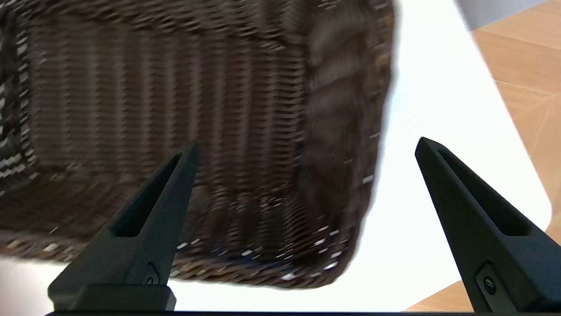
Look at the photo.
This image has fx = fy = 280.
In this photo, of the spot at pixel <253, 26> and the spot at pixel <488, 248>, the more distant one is the spot at pixel <253, 26>.
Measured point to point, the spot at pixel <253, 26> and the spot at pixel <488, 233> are 23.0 centimeters apart.
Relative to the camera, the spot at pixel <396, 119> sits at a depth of 26.4 centimeters.
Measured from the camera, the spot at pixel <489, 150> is 27.0 centimeters away.
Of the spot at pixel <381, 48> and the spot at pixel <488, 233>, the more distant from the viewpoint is the spot at pixel <381, 48>.
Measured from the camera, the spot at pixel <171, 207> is 9.4 centimeters away.
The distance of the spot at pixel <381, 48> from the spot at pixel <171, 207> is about 15.2 centimeters.
